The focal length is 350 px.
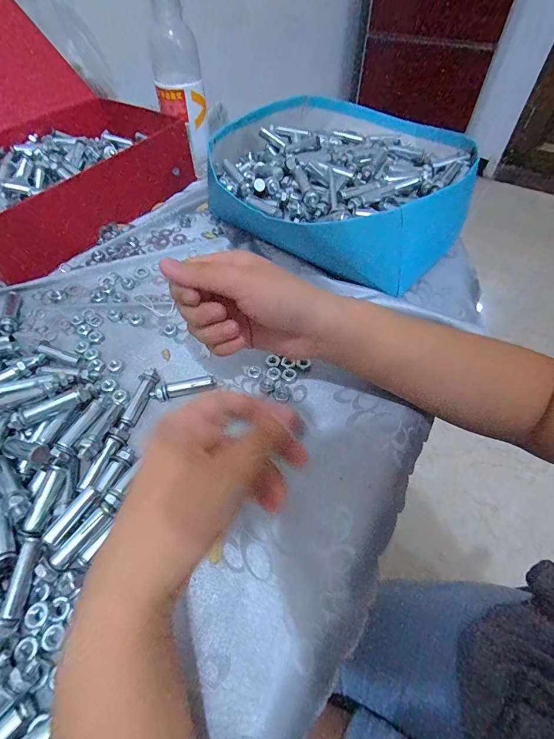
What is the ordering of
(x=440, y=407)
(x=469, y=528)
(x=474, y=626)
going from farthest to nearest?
(x=469, y=528), (x=474, y=626), (x=440, y=407)

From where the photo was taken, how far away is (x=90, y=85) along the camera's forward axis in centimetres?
60.2

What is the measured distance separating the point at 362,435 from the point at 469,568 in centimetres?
83.8

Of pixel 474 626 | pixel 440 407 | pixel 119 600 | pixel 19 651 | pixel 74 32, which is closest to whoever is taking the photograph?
pixel 119 600

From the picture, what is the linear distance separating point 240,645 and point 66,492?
0.491 ft

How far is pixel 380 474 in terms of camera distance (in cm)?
26.6

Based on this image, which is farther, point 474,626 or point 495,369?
point 474,626

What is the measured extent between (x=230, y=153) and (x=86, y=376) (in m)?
0.353

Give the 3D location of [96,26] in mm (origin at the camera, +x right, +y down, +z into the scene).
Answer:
(-283, -539, 554)

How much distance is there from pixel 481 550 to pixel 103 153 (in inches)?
44.64

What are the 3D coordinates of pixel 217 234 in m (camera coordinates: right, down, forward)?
(-0.073, -0.168, 0.437)

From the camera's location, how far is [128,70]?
0.604 m

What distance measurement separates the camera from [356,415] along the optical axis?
29.3cm

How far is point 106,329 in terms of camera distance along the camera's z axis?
34.7cm

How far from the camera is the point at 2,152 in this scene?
44.2cm

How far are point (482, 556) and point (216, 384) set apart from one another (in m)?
0.937

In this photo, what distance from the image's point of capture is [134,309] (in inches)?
14.28

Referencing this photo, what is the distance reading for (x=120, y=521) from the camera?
0.147 metres

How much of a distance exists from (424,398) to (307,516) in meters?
0.135

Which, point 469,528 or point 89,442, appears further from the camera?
point 469,528

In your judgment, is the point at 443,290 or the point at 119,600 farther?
the point at 443,290

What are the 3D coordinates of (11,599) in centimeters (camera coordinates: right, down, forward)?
(-15.3, 13.3, 20.3)

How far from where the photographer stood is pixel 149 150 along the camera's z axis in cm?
43.6
